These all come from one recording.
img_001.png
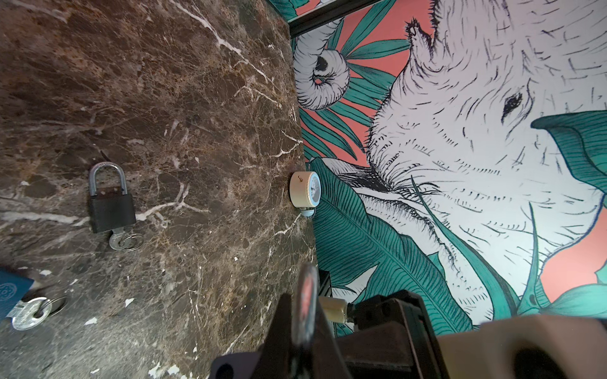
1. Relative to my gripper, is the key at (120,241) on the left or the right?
left
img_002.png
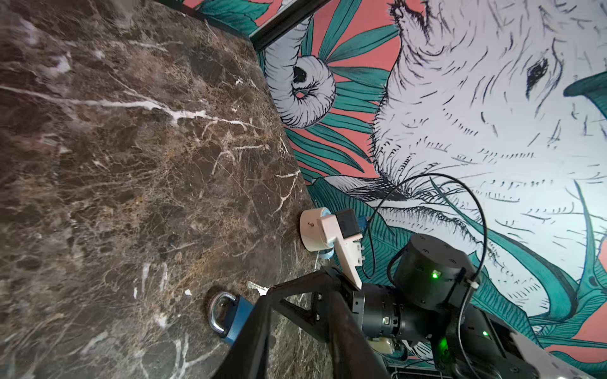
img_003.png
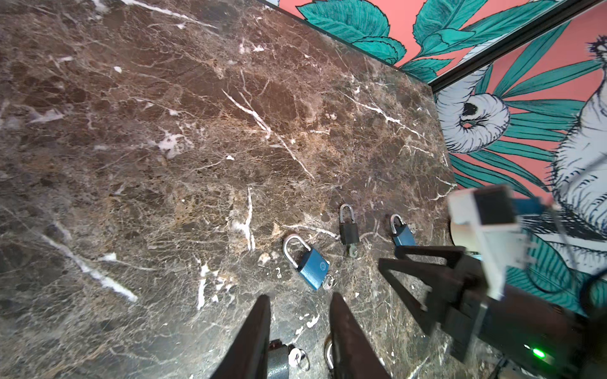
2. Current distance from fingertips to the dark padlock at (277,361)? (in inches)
7.3 inches
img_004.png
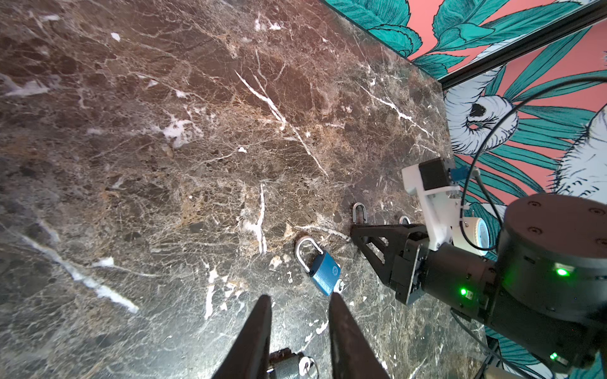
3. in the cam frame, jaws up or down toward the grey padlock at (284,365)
down
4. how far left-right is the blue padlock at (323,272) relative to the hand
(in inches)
right 1.3 inches
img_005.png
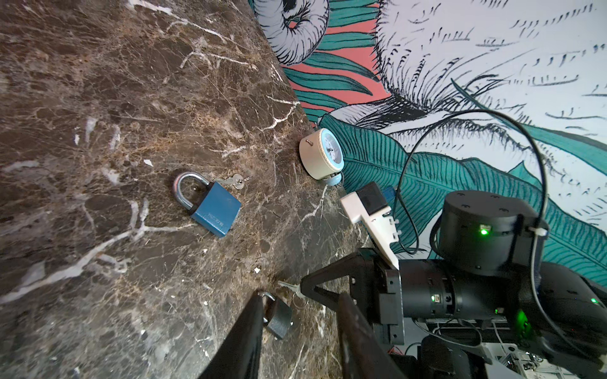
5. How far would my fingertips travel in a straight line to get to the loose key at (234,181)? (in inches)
8.0 inches
